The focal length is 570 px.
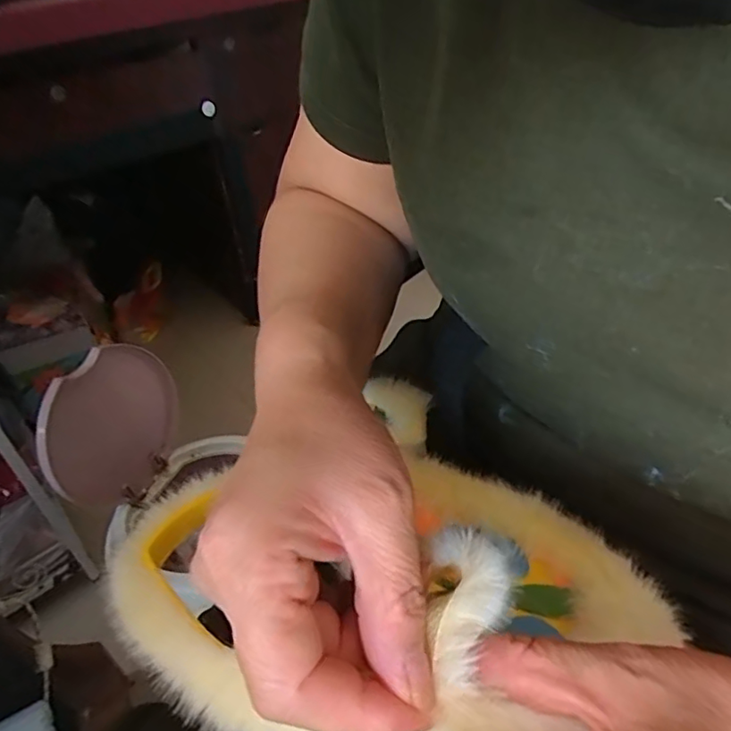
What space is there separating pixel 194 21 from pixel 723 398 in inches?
44.28

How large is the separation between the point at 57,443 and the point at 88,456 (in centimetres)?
4.6

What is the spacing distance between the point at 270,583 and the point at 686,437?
177 mm

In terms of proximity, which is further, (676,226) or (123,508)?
(123,508)

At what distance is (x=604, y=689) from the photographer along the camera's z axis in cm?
15.6

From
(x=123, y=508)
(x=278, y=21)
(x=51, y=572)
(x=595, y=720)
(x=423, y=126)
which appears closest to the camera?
(x=595, y=720)

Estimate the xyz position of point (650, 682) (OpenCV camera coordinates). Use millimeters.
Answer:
(77, 85, 153)

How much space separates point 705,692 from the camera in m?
0.149

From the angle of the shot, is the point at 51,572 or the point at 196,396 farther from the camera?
the point at 196,396

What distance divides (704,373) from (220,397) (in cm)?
141.1

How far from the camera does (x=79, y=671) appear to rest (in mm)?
720

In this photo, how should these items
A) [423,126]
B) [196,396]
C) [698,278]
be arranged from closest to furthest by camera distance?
[698,278], [423,126], [196,396]

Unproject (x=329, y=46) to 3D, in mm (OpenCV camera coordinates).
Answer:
(-17, -152, 272)

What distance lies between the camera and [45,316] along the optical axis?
1.055m

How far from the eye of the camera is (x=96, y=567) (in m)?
0.931

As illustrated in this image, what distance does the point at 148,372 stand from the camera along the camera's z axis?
663mm

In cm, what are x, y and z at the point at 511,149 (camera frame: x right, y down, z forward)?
(5.5, -8.1, 21.3)

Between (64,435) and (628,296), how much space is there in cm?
55.0

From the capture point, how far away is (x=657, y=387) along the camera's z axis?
0.217 meters

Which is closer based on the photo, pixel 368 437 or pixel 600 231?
pixel 368 437

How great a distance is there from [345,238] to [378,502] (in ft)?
0.594

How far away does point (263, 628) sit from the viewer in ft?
0.475

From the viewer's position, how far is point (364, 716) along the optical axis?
149mm
